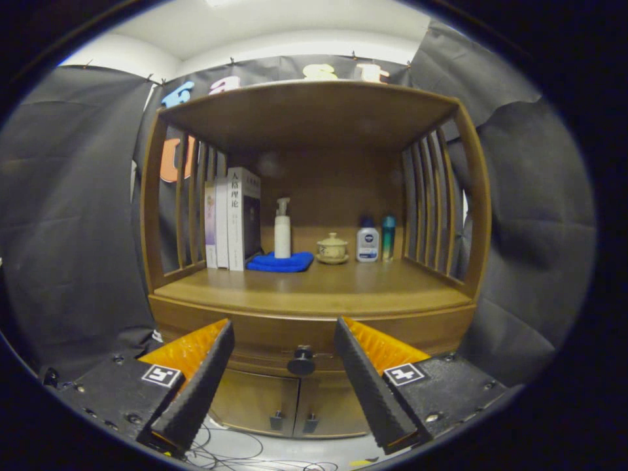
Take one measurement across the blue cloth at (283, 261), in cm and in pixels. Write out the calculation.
Actual size ≈ 14.8 cm
Endpoints: (248, 263), (311, 261)
Size in pixels = √((311 - 248)² + (263 - 261)²) = 63 px
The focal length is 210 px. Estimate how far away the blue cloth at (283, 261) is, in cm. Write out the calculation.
Distance from the camera = focal length × actual size / size in pixels = 210 × 14.8 / 63 = 49.3 cm
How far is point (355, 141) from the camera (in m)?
0.47
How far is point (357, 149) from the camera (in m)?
0.53
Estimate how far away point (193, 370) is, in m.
0.07
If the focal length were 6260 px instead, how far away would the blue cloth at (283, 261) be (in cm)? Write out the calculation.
Distance from the camera = focal length × actual size / size in pixels = 6260 × 14.8 / 63 = 1470.6 cm
